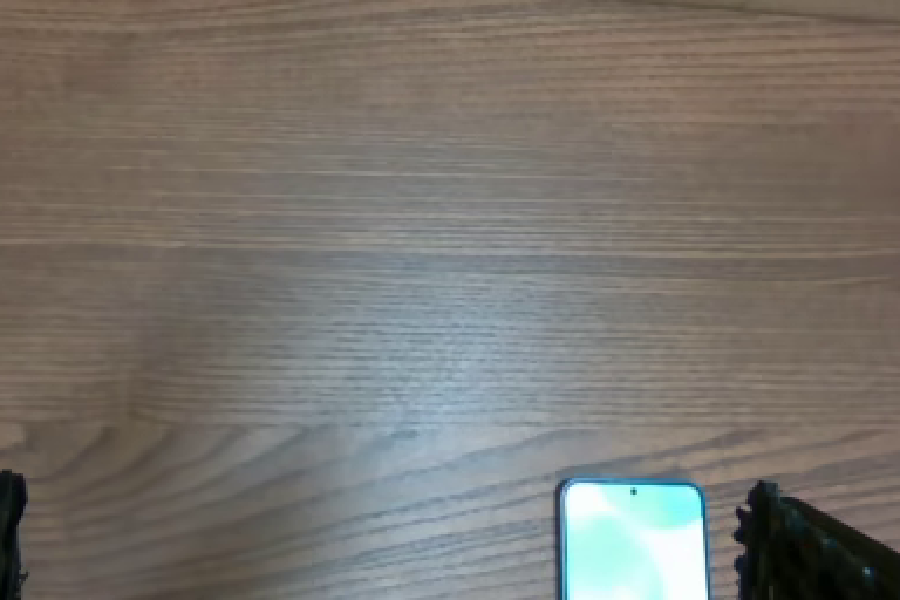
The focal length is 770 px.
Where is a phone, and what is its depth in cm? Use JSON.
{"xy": [633, 540], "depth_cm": 37.7}
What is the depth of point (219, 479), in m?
0.37
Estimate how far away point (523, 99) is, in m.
0.44
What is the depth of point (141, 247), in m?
0.39
